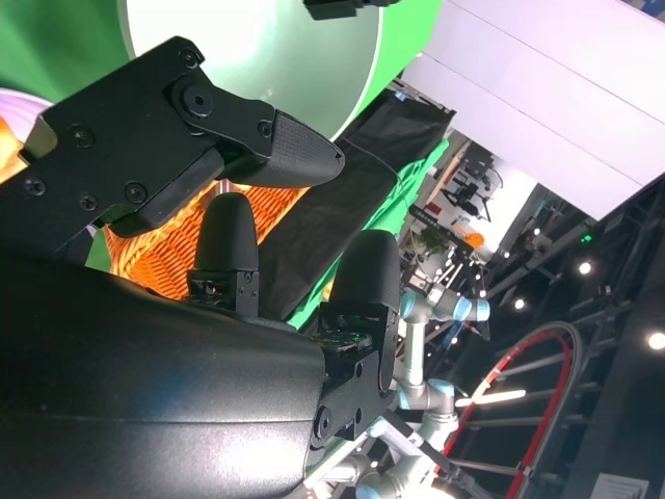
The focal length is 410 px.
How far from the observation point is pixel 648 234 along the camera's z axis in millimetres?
3631

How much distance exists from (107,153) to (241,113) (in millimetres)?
30

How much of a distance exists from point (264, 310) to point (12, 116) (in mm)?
785

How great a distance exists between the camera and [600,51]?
1923mm

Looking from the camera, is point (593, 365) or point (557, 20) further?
point (593, 365)

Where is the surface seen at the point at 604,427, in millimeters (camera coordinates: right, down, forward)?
(1893, 1275, 2839)

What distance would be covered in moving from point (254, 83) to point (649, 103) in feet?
7.717

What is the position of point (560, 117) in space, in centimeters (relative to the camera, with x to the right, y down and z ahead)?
(124.5, -73.3, 224.0)

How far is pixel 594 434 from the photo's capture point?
2.875 m

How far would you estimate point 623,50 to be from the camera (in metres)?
1.877

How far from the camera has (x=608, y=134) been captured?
2.175 meters

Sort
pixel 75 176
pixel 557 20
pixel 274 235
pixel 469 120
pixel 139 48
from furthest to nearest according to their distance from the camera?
pixel 469 120 > pixel 557 20 > pixel 274 235 > pixel 139 48 > pixel 75 176

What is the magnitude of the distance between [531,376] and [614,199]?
2550mm

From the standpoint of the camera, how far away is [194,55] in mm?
83

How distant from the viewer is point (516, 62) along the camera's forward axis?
2150mm

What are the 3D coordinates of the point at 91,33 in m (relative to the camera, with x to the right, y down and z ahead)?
(-0.173, -0.151, 0.281)

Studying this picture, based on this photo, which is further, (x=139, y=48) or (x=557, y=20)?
(x=557, y=20)

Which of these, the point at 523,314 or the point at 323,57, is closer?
the point at 323,57

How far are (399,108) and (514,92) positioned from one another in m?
1.450

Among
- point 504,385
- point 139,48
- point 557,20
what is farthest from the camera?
point 504,385

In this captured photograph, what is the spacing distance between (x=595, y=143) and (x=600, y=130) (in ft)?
0.299

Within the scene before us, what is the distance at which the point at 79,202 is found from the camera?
0.212 ft

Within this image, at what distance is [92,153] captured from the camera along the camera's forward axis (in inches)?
2.62
